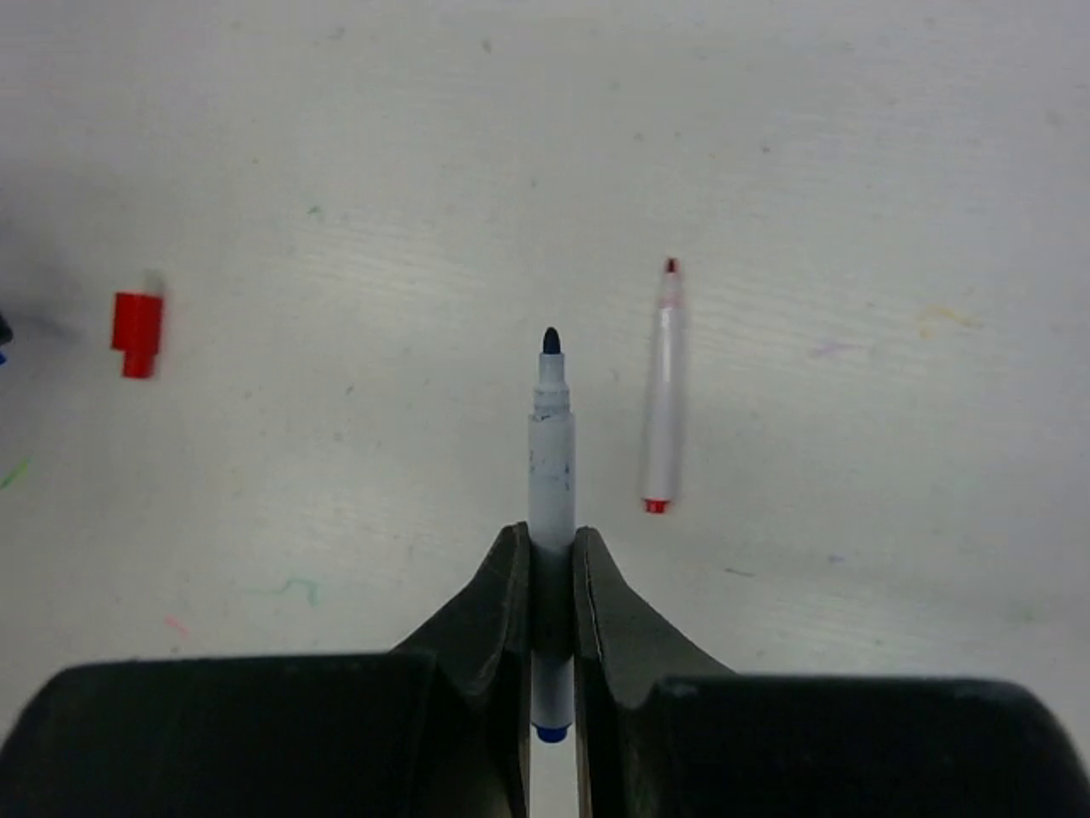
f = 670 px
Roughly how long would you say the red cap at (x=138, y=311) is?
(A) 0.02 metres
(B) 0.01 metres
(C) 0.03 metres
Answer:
C
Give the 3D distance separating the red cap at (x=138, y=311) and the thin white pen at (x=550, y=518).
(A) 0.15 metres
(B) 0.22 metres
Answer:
B
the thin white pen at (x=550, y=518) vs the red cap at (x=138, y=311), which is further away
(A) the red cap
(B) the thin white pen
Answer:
A
